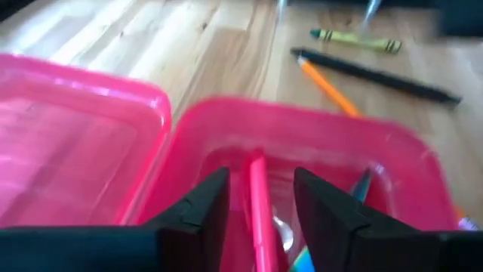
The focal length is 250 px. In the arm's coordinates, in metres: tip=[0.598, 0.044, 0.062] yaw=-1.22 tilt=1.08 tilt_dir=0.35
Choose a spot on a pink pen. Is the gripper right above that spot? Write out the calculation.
Pink pen: pixel (259, 204)
Spot straight below the gripper: (262, 208)
Gap right in the image: about -0.002 m
Gap up in the image: about 0.002 m
Image right, in the arm's axes = (cos(yaw), sin(yaw)) = (cos(-1.22), sin(-1.22)) = (0.344, -0.939)
Image up, in the arm's axes = (-sin(yaw), cos(yaw)) = (0.939, 0.344)
Move = gap right * image right + gap up * image up = -0.002 * (0.344, -0.939) + 0.002 * (0.939, 0.344) = (0.001, 0.003) m
Goal = tip + move = (0.598, 0.044) + (0.001, 0.003) = (0.599, 0.047) m
Length of the move = sqrt(0.001^2 + 0.003^2) = 0.003 m
Lined up (within 0.02 m)? 0.003 < 0.02, so yes
